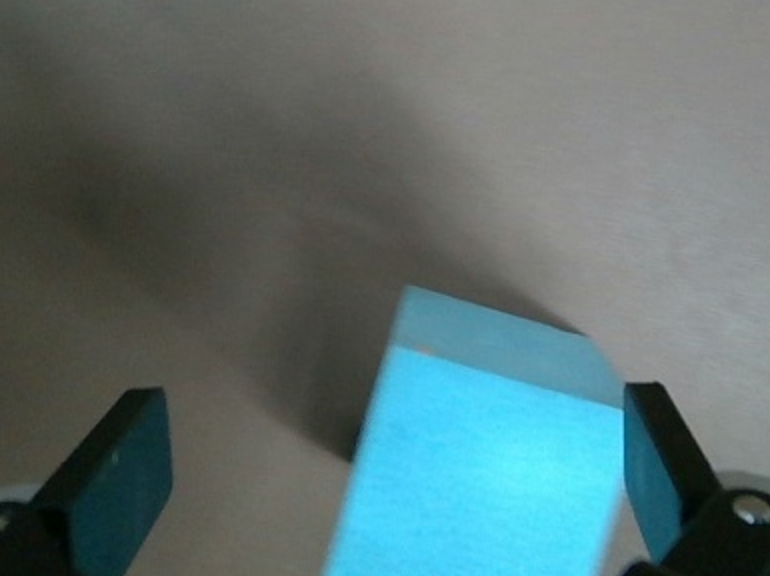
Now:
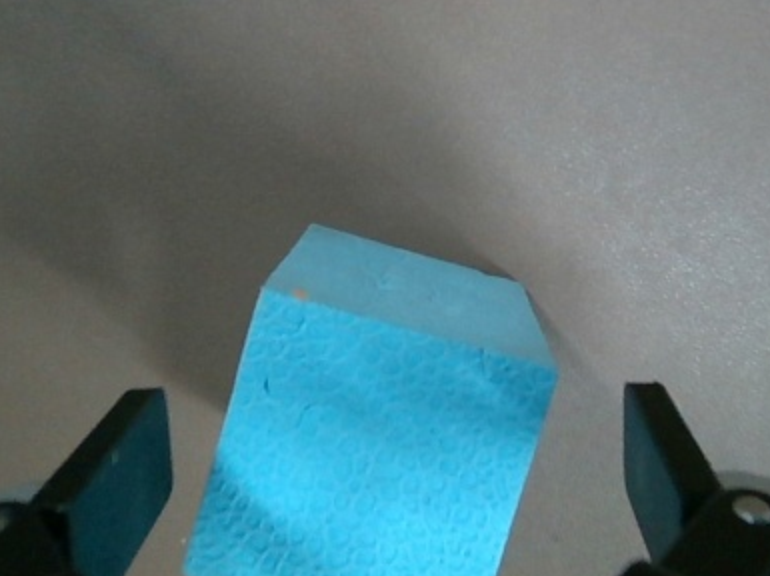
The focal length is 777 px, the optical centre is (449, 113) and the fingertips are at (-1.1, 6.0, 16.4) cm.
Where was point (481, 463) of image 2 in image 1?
[569, 491]
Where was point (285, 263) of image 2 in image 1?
[397, 321]
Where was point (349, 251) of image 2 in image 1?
[448, 311]
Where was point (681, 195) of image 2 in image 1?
[733, 261]
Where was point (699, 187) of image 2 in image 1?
[749, 254]
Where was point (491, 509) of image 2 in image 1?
[578, 530]
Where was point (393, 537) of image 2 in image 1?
[496, 555]
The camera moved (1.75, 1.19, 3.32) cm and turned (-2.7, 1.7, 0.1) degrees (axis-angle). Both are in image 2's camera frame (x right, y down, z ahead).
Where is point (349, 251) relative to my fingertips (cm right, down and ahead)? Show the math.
In image 1: (448, 311)
Lens distortion: small
Without the rotation = (448, 311) rotated by (2.7, -1.7, -0.1) degrees = (425, 273)
Shift in x = 425 - 349 = 76 px
Pixels from centre = 425 - 449 = -24 px
Depth = (focal length * move right - pixels from centre * move ahead) / shift = (777 * 1.75 - (-24) * 3.32) / 76 = (1359.75 - (-79.68)) / 76 = 1439.43 / 76 = 18.9 cm
Right of the camera = (x - centre x) * depth / focal length = (349 - 449) * 18.9 / 777 = -2.4 cm
Down from the camera = (y - centre y) * depth / focal length = (251 - 113) * 18.9 / 777 = 3.4 cm
Offset = (right, down, depth) - fingertips = (-2.4, 3.4, 18.9) - (-1.1, 6.0, 16.4) = (-1.3, -2.6, 2.5) cm
Would closing now pinch that exact spot? no
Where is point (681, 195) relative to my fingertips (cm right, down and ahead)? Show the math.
In image 1: (733, 261)
Lens distortion: small
Without the rotation = (733, 261) rotated by (2.7, -1.7, -0.1) degrees = (705, 222)
Shift in y = 222 - 195 = 27 px
Pixels from centre = 222 - 113 = 109 px
Depth = (focal length * move down - pixels from centre * move ahead) / shift = (777 * 1.19 - 109 * 3.32) / 27 = (924.63 - 361.88) / 27 = 562.75 / 27 = 20.8 cm
Right of the camera = (x - centre x) * depth / focal length = (681 - 449) * 20.8 / 777 = 6.2 cm
Down from the camera = (y - centre y) * depth / focal length = (195 - 113) * 20.8 / 777 = 2.2 cm
Offset = (right, down, depth) - fingertips = (6.2, 2.2, 20.8) - (-1.1, 6.0, 16.4) = (7.3, -3.8, 4.4) cm
Would closing now pinch that exact spot? no
